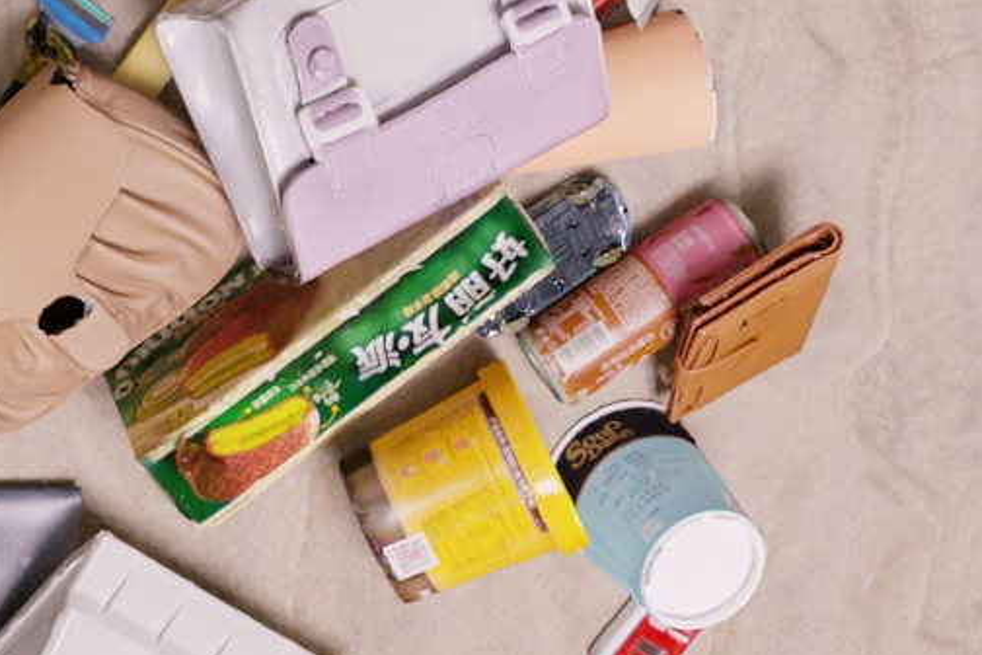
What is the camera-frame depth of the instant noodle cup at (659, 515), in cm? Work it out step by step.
Edges: (582, 417), (728, 618)
Physical size across the view: about 15.0 cm
Size in the image = sqrt((728 - 582)^2 + (618 - 417)^2) = 248 px
Focal length: about 1790 px
Distance from the camera = focal length * physical size / size in the image = 1790 * 15.0 / 248 = 108.3 cm
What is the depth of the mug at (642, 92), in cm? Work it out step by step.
Edges: (513, 173), (712, 140)
Physical size across the view: about 11.1 cm
Size in the image = sqrt((712 - 513)^2 + (173 - 140)^2) = 202 px
Distance from the camera = focal length * physical size / size in the image = 1790 * 11.1 / 202 = 98.4 cm
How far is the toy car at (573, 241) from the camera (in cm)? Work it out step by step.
Edges: (478, 331), (632, 223)
Physical size across the view: about 10.9 cm
Size in the image = sqrt((632 - 478)^2 + (331 - 223)^2) = 188 px
Distance from the camera = focal length * physical size / size in the image = 1790 * 10.9 / 188 = 103.8 cm
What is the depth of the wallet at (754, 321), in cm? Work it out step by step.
Edges: (837, 225), (672, 418)
Physical size across the view: about 14.9 cm
Size in the image = sqrt((837 - 672)^2 + (418 - 225)^2) = 254 px
Distance from the camera = focal length * physical size / size in the image = 1790 * 14.9 / 254 = 105.0 cm
